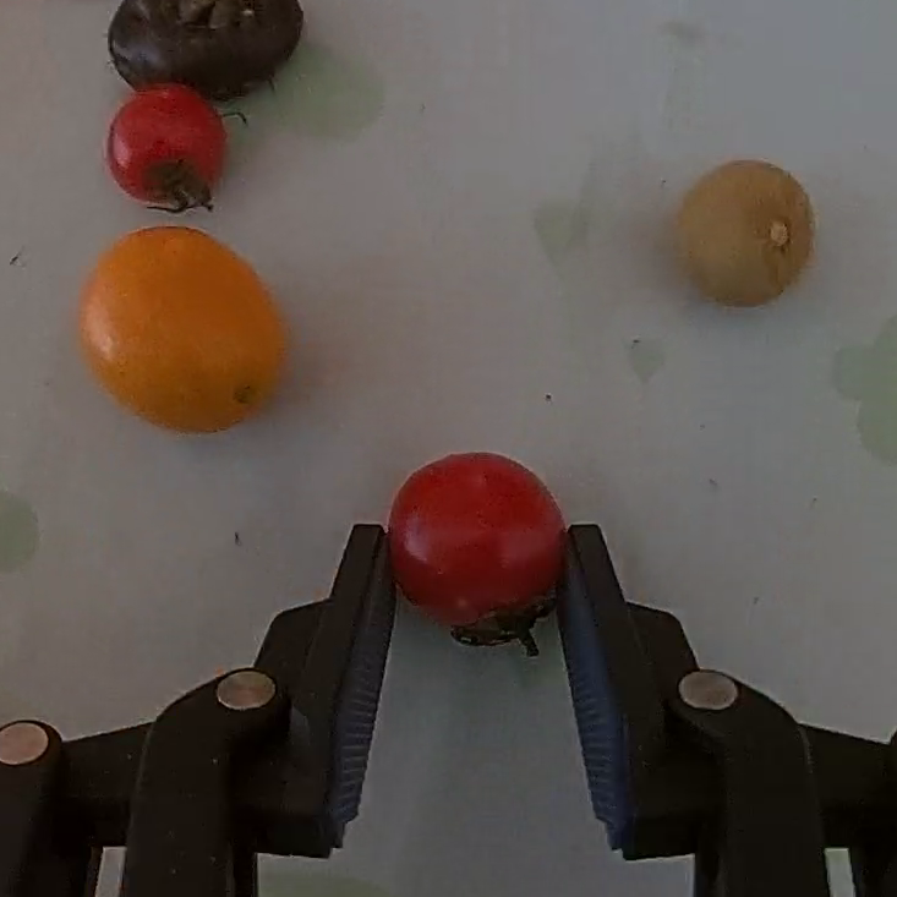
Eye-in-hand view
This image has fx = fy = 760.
(1) If the worktop at pixel (856, 6) is nudged a bit to the left in the camera view, does the horizontal gap between it and the red tomato at pixel (476, 532) shrink?
Solution: yes
(2) If this scene were split into depth-ordered layers for compositing, would the layer for the worktop at pixel (856, 6) sit above the layer for the red tomato at pixel (476, 532)?
Solution: no
(3) If the worktop at pixel (856, 6) were nudged slightly to the right from the camera's view, would the worktop at pixel (856, 6) and the red tomato at pixel (476, 532) end up closer together or further apart?
Solution: further apart
(4) If the camera's near clipping plane were pushed steadily outward, which of the red tomato at pixel (476, 532) or the worktop at pixel (856, 6) would get clipped first?
Solution: the red tomato
